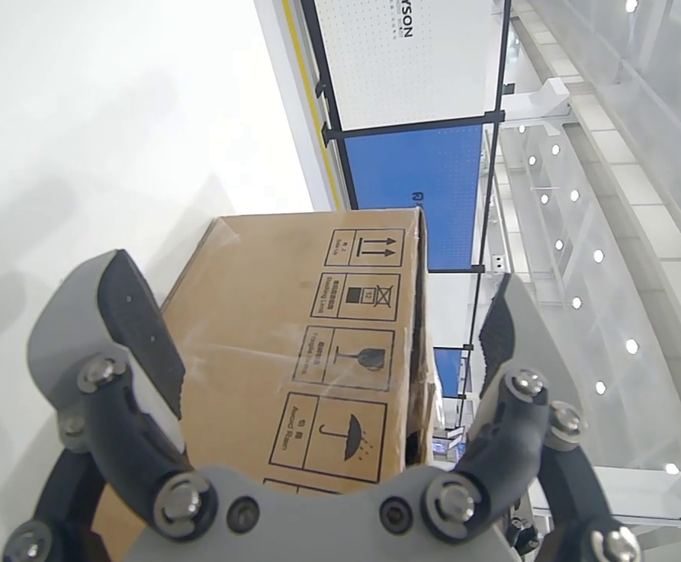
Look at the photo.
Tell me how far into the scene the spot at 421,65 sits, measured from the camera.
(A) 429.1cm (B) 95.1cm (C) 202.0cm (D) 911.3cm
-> (C) 202.0cm
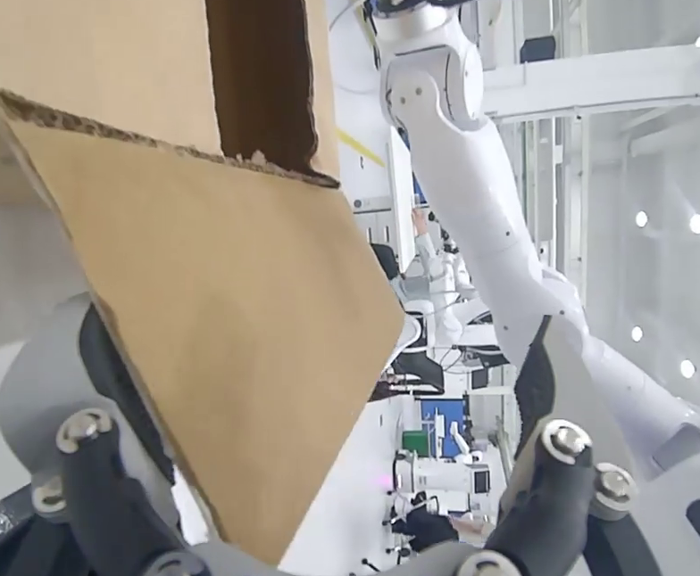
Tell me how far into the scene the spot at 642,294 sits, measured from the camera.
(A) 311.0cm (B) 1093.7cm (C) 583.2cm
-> (C) 583.2cm
